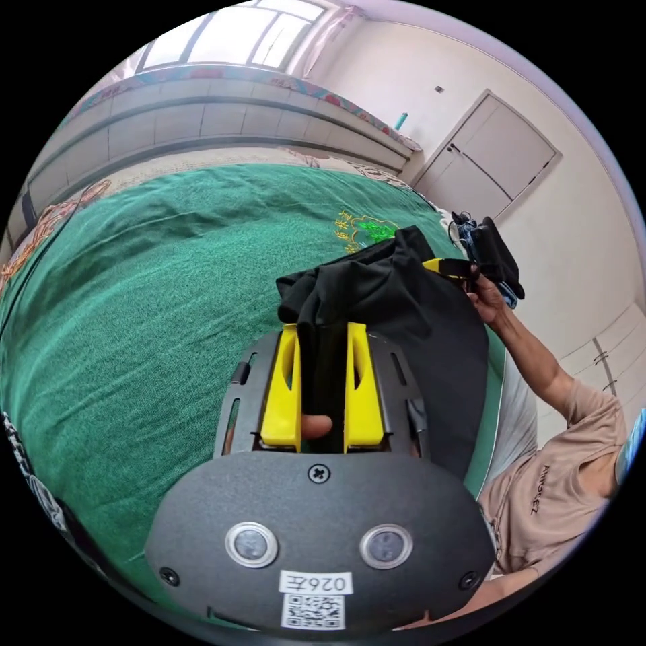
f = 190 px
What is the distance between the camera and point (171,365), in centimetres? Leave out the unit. 14.0
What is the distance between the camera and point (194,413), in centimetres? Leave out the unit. 13.3
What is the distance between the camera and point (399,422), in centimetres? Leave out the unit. 6.6
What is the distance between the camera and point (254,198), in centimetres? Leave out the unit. 28.4
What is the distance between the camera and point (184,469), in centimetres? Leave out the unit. 10.7
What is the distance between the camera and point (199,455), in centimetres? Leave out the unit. 11.9
